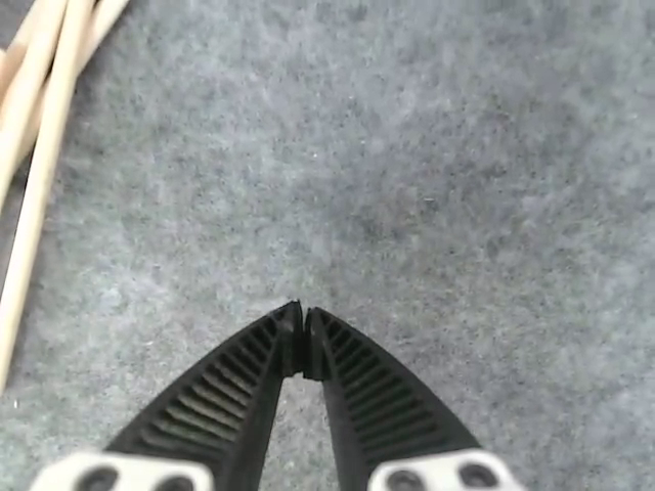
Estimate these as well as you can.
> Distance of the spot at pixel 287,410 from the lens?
15.0 centimetres
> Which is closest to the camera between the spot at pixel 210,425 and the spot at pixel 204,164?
The spot at pixel 210,425
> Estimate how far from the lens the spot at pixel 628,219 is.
14.4 centimetres
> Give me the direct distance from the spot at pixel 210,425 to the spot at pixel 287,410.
6.9 centimetres
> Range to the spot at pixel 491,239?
14.5 centimetres
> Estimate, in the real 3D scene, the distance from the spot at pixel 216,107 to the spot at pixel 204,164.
1.7 centimetres
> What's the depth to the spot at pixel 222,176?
14.3 centimetres
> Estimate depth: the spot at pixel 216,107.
14.1 centimetres
